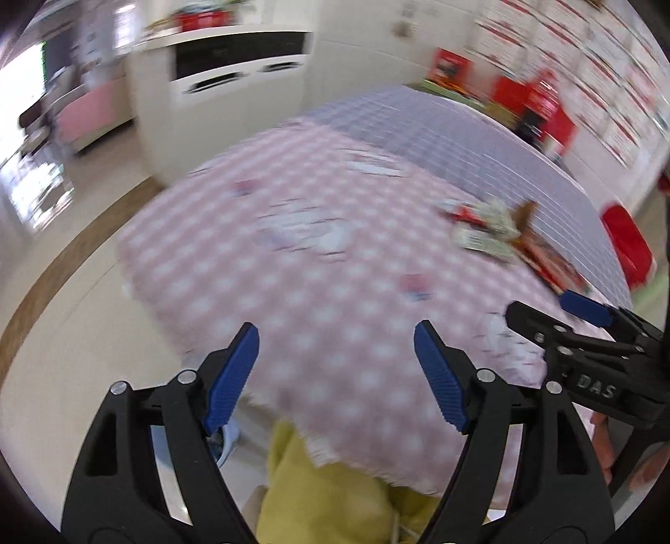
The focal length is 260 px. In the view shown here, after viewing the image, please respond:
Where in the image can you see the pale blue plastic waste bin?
[228, 442]

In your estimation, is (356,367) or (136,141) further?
(136,141)

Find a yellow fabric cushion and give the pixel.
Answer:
(335, 494)

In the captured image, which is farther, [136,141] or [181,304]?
[136,141]

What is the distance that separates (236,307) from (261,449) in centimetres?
73.9

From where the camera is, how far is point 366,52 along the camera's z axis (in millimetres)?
1059

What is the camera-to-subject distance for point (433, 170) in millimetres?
347

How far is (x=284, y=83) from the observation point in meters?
1.169

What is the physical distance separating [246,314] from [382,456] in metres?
0.131

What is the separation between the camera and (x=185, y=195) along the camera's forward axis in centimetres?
22.4

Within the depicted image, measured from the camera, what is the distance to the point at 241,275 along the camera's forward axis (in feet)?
0.606

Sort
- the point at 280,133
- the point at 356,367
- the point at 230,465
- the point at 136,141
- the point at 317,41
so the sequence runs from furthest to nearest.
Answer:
1. the point at 136,141
2. the point at 317,41
3. the point at 230,465
4. the point at 280,133
5. the point at 356,367

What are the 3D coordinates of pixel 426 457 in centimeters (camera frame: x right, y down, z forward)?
(5.8, 12.9, 12.3)

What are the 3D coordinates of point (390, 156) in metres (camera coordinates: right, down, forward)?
(0.077, -0.146, 0.346)

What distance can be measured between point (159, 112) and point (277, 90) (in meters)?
0.638

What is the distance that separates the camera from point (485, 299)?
21.4cm

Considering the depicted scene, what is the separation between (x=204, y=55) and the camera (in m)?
0.664

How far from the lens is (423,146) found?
1.308 ft

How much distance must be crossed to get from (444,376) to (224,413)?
7.5 cm
